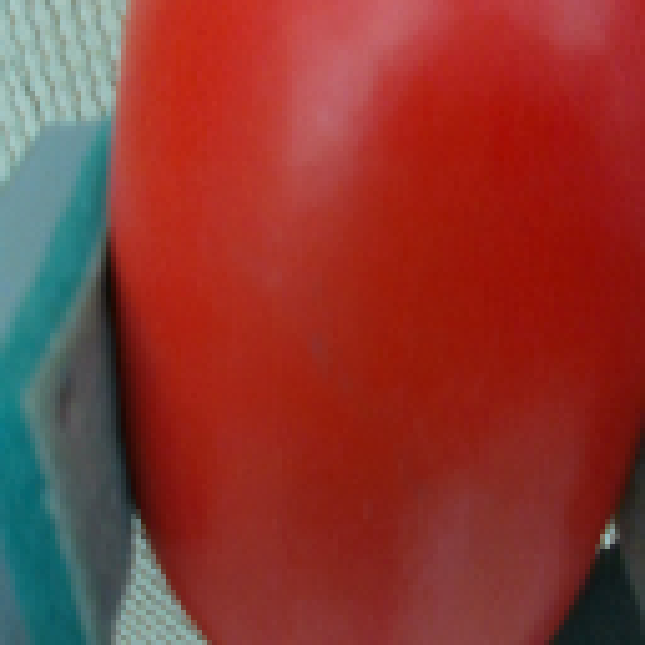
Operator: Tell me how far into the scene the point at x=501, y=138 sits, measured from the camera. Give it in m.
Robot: approx. 0.046m
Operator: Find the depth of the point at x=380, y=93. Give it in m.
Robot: approx. 0.045m
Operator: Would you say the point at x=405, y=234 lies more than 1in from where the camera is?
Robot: yes
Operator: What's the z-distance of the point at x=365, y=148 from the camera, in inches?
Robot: approx. 1.8in
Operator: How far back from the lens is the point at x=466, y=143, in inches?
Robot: approx. 1.8in
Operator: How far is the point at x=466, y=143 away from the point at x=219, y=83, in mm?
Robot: approx. 20mm
